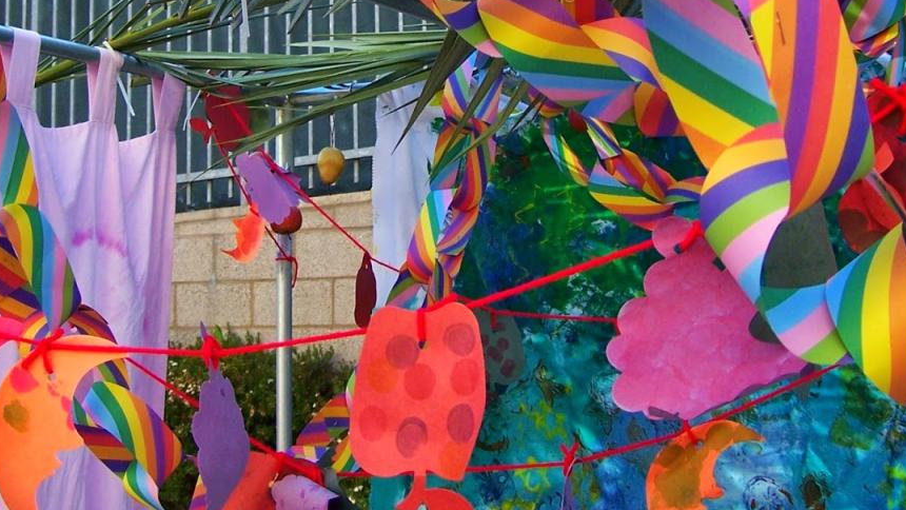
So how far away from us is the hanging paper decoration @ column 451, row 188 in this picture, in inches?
113.5 inches
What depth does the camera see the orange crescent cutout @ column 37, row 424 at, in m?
1.968 meters
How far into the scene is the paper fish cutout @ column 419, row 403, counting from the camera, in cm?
197.2 centimeters
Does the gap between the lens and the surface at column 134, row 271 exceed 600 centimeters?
no
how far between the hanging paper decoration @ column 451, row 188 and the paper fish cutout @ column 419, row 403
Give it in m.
0.925 meters
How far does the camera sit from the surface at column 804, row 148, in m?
1.440 meters
